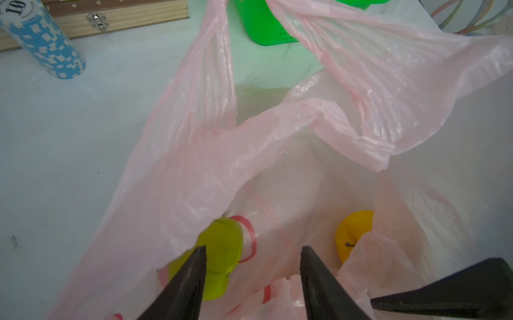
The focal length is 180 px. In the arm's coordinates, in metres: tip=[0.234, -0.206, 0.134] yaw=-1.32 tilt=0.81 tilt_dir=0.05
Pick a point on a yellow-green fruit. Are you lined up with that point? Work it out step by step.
Yellow-green fruit: at (222, 243)
Going straight down, the gripper lands at: (235, 243)
Error right in the picture ≈ -0.012 m
Error up in the picture ≈ 0.001 m
Picture right, in the arm's axes = (cos(yaw), sin(yaw)) = (cos(-1.32), sin(-1.32)) = (0.248, -0.969)
Picture up, in the arm's axes = (-sin(yaw), cos(yaw)) = (0.969, 0.248)
Move = error right · picture right + error up · picture up = -0.012 · (0.248, -0.969) + 0.001 · (0.969, 0.248) = (-0.002, 0.012) m
Goal = tip + move = (0.234, -0.206) + (-0.002, 0.012) = (0.232, -0.194) m
Distance to move = √((-0.002)² + 0.012²) = 0.012 m
Lined up (within 0.02 m)? 0.012 < 0.02, so yes
